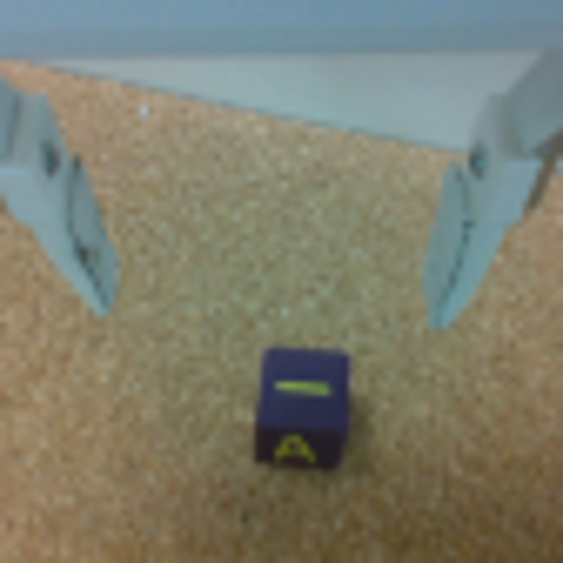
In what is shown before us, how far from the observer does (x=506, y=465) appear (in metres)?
0.288

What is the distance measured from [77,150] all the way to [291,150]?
118 millimetres

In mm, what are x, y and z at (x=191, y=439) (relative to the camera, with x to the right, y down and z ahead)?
(-40, 64, 288)

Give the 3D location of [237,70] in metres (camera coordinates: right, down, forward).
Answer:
(-0.028, -0.120, 0.401)

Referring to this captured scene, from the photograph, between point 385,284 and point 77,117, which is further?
point 77,117

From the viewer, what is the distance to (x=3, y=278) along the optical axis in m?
0.333

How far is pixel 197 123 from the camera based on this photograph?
0.406 meters

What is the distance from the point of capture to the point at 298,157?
39.4cm

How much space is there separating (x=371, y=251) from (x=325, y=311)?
4.6 centimetres

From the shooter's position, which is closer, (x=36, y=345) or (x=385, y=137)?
(x=36, y=345)

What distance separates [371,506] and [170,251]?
6.09 inches

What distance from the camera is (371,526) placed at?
27.0cm

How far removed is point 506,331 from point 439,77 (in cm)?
14.1

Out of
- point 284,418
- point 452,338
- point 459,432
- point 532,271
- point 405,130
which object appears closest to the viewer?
point 284,418

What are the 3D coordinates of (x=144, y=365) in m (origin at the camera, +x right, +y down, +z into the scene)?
(-0.063, 0.036, 0.308)

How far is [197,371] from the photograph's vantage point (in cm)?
30.7

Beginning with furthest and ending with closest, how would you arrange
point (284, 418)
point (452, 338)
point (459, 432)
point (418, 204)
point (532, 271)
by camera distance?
1. point (418, 204)
2. point (532, 271)
3. point (452, 338)
4. point (459, 432)
5. point (284, 418)

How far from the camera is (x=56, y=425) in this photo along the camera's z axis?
289mm

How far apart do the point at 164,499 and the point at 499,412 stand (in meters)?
0.144

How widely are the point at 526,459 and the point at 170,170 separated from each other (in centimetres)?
22.8

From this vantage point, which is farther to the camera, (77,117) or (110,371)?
(77,117)

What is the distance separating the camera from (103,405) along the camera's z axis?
295mm

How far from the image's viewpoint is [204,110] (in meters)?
0.413
